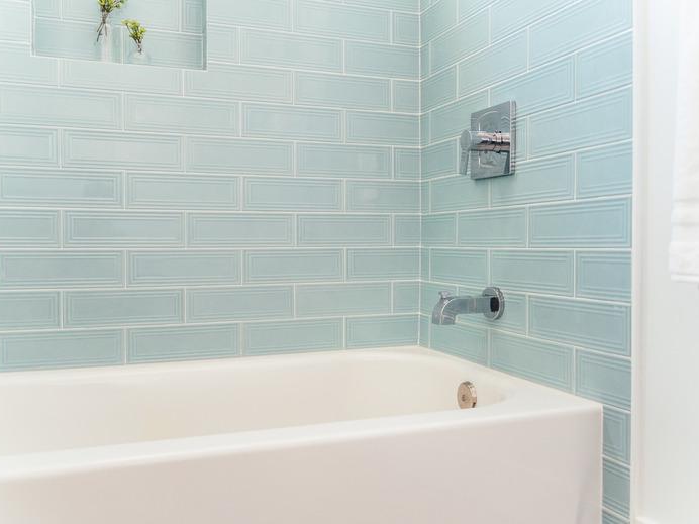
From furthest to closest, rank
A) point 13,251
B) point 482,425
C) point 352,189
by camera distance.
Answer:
point 352,189
point 13,251
point 482,425

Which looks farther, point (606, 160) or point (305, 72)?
point (305, 72)

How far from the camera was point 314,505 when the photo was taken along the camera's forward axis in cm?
117

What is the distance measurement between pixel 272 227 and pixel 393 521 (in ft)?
3.61

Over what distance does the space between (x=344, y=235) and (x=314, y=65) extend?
57 centimetres

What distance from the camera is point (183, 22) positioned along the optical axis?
2086 mm

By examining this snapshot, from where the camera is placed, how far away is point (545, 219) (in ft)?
5.44

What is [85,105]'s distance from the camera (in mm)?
1895

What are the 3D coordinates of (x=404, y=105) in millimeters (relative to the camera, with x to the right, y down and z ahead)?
(190, -540, 2266)

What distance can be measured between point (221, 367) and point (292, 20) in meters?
1.12

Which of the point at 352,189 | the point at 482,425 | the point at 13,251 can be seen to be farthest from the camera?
the point at 352,189

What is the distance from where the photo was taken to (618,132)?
141 centimetres

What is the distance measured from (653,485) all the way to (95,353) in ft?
4.91

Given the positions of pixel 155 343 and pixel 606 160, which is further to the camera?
pixel 155 343

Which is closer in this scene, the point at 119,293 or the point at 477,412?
the point at 477,412

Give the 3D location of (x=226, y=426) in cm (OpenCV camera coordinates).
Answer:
(-37, 49, 196)

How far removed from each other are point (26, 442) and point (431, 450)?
116 centimetres

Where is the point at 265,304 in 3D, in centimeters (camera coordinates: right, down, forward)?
(-27, 14, 210)

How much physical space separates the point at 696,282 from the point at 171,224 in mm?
1445

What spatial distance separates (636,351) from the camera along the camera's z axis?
1363 millimetres

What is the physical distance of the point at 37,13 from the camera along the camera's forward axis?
194 cm

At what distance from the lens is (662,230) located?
1.31m

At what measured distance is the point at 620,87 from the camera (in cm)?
140
